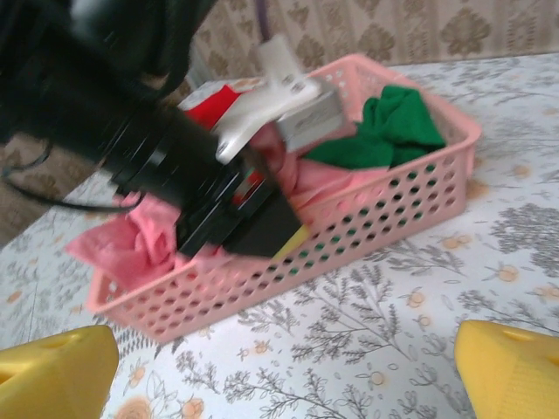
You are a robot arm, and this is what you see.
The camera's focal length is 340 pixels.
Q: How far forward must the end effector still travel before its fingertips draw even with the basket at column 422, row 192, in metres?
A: Along the tool axis, the basket at column 422, row 192 sits beyond the tool tip by 0.183 metres.
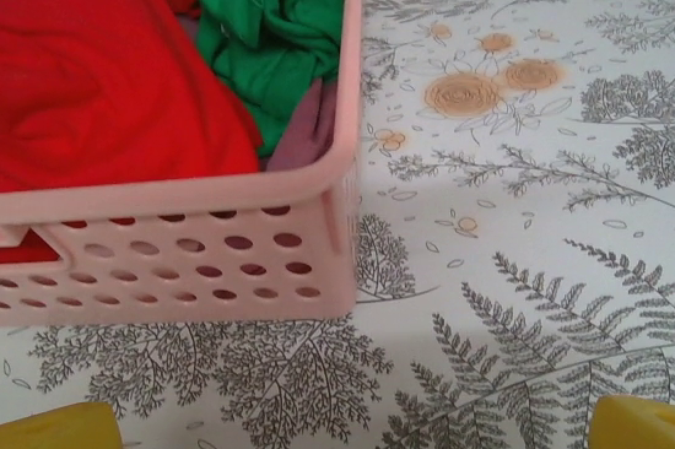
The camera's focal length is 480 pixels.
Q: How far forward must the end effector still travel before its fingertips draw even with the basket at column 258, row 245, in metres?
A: Along the tool axis, the basket at column 258, row 245 sits beyond the tool tip by 0.055 metres.
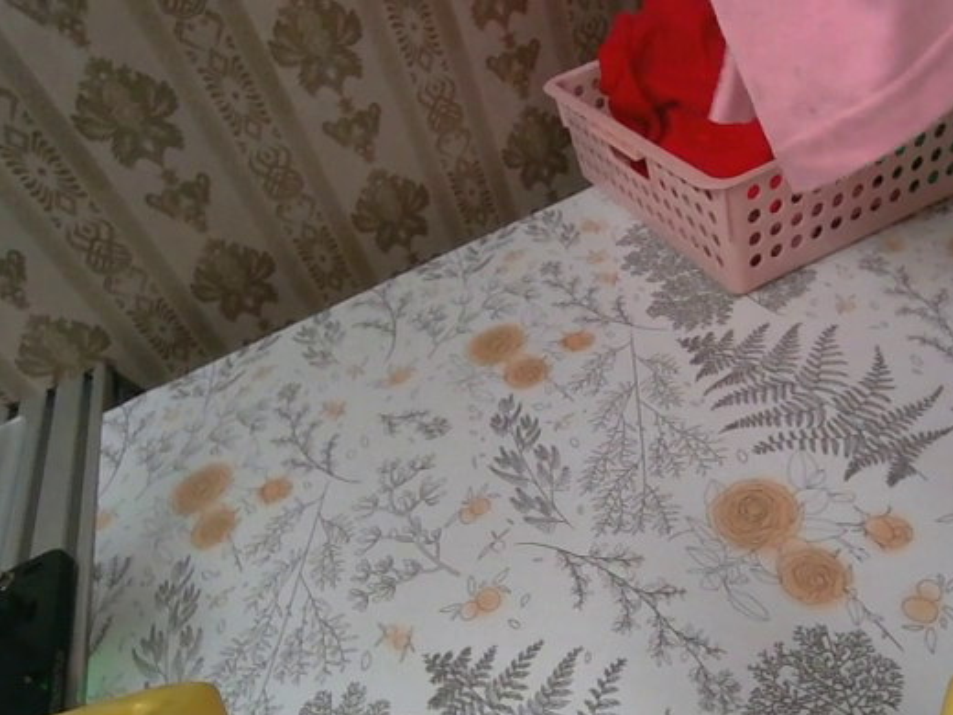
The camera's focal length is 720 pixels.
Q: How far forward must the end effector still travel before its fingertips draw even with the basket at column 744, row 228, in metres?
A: Along the tool axis, the basket at column 744, row 228 sits beyond the tool tip by 0.349 metres.
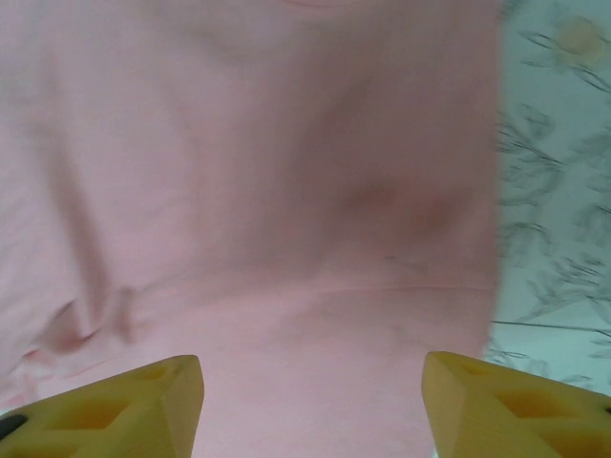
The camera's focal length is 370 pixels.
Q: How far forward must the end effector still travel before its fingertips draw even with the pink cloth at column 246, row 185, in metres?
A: Along the tool axis, the pink cloth at column 246, row 185 sits beyond the tool tip by 0.079 metres.
